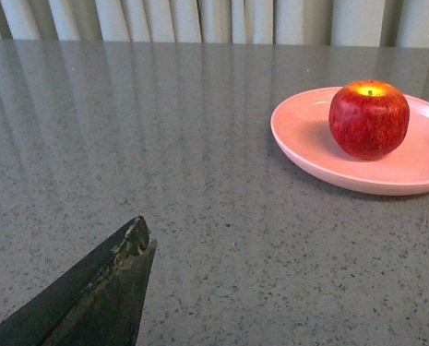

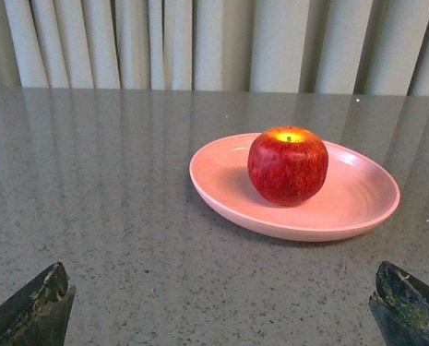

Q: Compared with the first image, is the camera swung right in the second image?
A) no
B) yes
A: B
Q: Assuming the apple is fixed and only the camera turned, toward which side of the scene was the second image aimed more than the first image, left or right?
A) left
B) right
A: B
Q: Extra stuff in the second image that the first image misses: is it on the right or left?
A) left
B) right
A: B
